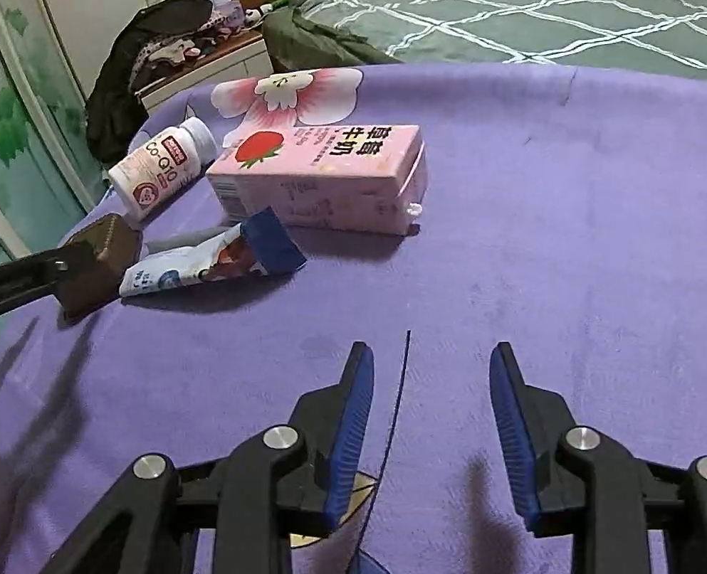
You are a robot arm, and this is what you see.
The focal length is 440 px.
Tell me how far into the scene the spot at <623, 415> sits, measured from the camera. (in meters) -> 0.133
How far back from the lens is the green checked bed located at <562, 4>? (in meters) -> 0.951
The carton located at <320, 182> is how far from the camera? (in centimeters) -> 21.8
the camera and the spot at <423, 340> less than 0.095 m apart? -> No.
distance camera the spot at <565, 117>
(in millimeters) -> 247
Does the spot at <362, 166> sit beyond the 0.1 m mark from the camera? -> Yes.
